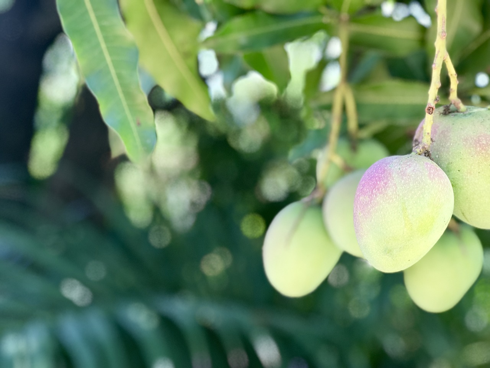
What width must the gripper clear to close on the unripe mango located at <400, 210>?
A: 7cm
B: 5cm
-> A
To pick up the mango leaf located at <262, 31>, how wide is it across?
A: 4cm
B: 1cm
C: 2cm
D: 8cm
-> A
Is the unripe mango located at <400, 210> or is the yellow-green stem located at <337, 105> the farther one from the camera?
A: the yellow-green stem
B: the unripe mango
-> A
